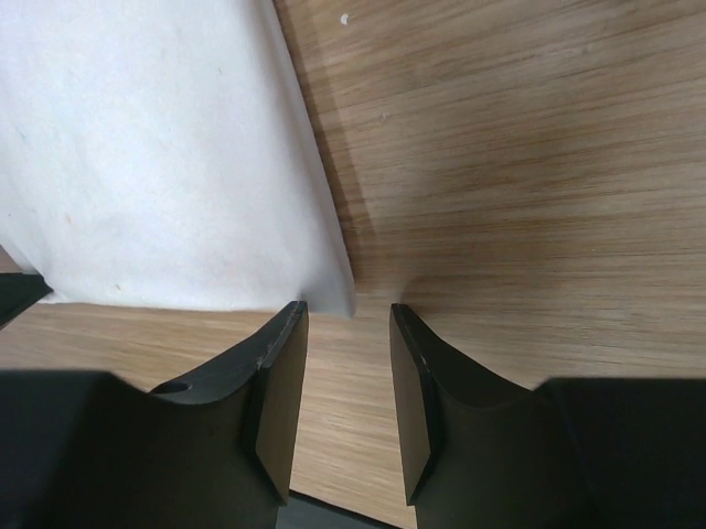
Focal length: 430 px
The spot at 330,28 sits deeper in the scene than the spot at 586,76, by 2.3 cm.
The distance from the camera to the spot at 365,137 comes out to 12.7 cm.
When the spot at 161,67 and the spot at 284,337 are compared by distance to the camera, the closer is the spot at 284,337.
